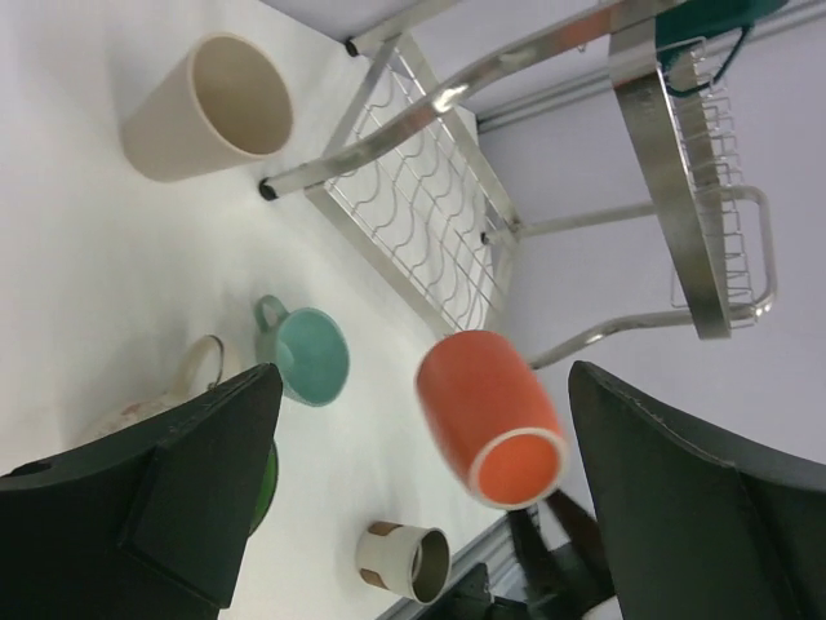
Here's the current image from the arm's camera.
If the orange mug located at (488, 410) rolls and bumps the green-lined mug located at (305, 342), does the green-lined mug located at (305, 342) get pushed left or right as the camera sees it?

left

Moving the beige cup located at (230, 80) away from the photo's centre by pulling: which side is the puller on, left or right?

left

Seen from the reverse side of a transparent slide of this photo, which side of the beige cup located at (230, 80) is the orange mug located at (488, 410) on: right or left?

left

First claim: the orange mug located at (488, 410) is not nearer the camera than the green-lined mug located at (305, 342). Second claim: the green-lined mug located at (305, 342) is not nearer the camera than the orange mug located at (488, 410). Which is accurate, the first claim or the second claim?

the second claim

